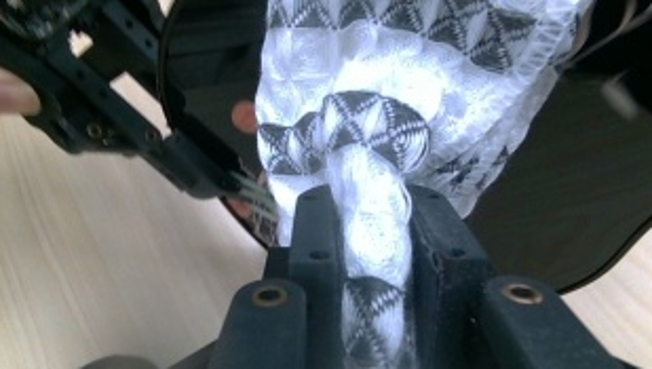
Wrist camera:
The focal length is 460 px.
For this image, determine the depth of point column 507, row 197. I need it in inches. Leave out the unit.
6.9
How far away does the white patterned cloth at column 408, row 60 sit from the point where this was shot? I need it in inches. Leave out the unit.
3.9
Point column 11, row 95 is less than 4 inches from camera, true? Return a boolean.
false
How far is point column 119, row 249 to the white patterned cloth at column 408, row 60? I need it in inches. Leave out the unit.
9.2
